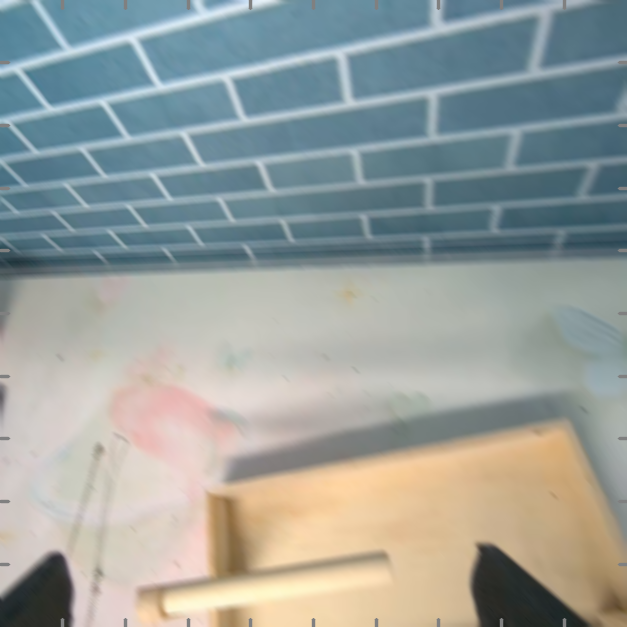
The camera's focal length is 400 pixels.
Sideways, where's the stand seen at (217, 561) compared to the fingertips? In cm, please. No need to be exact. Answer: left by 4cm
